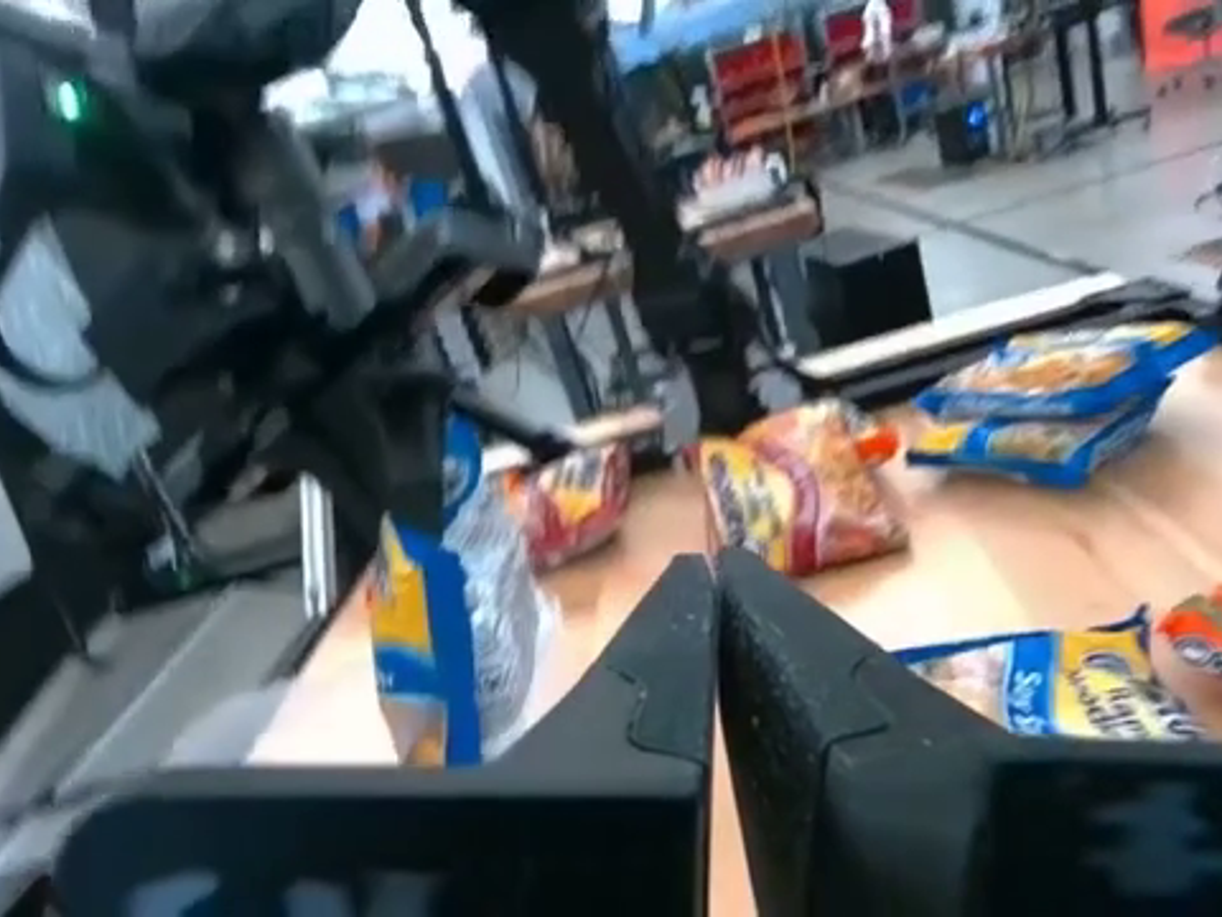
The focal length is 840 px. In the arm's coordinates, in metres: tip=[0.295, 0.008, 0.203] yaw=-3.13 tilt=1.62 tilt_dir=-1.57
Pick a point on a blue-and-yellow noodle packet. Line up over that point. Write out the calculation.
Blue-and-yellow noodle packet: at (464, 612)
Going straight down, the gripper lands: below the image
Error right in the image: about -0.080 m
Error up in the image: about 0.141 m
Image right, in the arm's axes = (cos(yaw), sin(yaw)) = (cos(-3.13), sin(-3.13)) = (-1.000, -0.012)
Image up, in the arm's axes = (-sin(yaw), cos(yaw)) = (0.012, -1.000)
Move = error right * image right + error up * image up = -0.080 * (-1.000, -0.012) + 0.141 * (0.012, -1.000) = (0.082, -0.140) m
Target = tip + move = (0.295, 0.008) + (0.082, -0.140) = (0.377, -0.132) m
Distance to move = sqrt(0.082^2 + (-0.140)^2) = 0.162 m
Lined up to begin with (within 0.02 m)? 0.162 >= 0.02, so no
